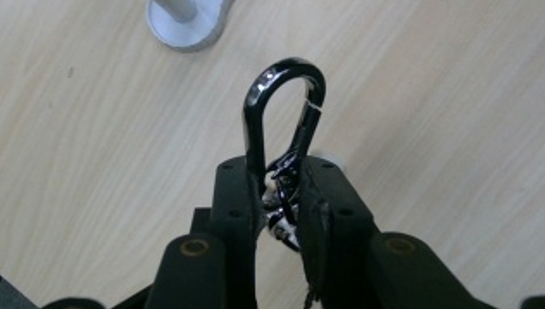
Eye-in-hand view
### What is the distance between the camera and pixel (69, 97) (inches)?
12 inches

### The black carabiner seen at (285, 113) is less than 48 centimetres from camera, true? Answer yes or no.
yes

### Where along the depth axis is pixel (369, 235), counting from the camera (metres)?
0.08 metres

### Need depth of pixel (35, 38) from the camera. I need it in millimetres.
307 millimetres

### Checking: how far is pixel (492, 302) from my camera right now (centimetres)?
28 centimetres

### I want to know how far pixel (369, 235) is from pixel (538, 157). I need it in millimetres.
255 millimetres

